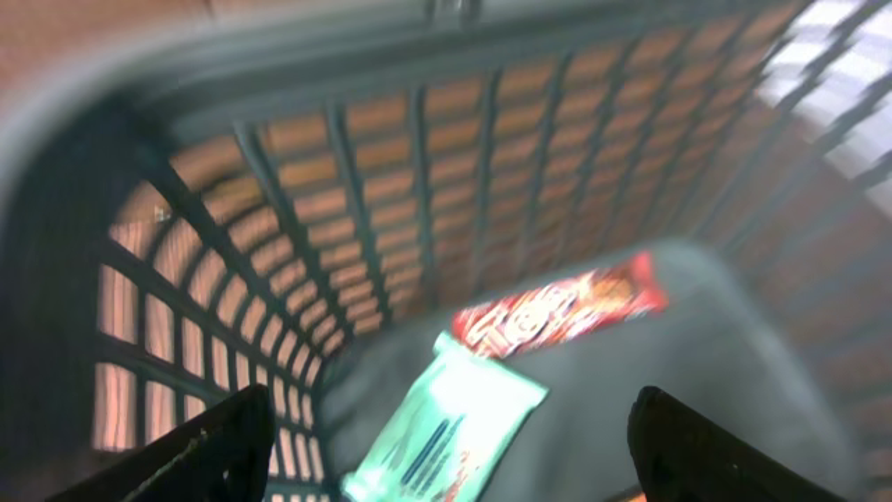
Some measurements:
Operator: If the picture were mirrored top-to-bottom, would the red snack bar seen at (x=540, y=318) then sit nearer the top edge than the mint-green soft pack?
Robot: no
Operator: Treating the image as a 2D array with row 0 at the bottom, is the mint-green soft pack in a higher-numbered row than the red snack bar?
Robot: no
